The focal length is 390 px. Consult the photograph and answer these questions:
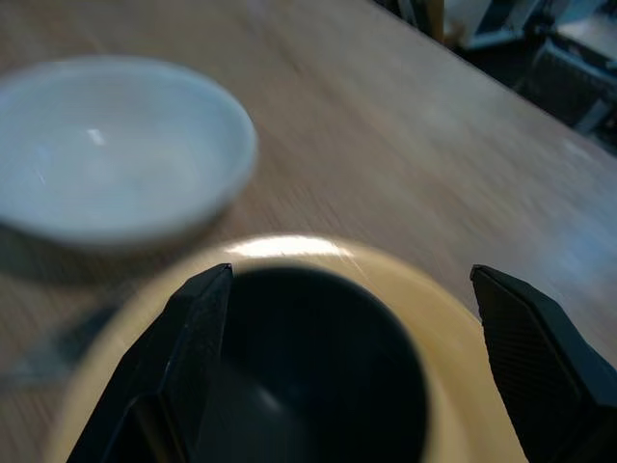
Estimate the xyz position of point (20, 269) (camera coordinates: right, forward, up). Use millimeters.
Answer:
(-143, 192, -21)

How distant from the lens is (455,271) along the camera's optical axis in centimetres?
25.1

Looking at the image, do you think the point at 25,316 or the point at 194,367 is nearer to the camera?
the point at 194,367

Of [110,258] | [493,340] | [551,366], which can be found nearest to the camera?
[551,366]

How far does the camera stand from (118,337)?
153 mm

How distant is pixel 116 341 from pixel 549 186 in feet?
1.136

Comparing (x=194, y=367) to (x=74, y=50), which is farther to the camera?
(x=74, y=50)

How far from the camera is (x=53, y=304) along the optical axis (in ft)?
0.606

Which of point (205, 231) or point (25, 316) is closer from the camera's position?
point (25, 316)

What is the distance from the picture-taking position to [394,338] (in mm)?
159

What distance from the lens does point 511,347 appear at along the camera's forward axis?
0.280 ft

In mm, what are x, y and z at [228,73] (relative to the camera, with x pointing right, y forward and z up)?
(-72, 347, 138)

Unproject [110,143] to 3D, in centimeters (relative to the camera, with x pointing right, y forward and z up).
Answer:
(-12.4, 24.2, 5.3)

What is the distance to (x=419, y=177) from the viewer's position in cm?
30.6

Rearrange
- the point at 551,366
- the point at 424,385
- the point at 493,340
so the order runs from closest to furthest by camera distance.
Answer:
the point at 551,366 → the point at 493,340 → the point at 424,385

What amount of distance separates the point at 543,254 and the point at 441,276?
0.301ft

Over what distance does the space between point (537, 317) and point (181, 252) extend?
18.2 centimetres

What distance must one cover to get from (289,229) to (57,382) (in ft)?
0.455

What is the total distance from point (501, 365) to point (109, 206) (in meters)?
0.207

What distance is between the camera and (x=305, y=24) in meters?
0.446

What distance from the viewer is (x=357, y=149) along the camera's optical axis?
12.27 inches

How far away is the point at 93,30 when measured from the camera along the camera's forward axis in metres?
0.348

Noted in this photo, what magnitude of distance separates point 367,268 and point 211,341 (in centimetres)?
13.6
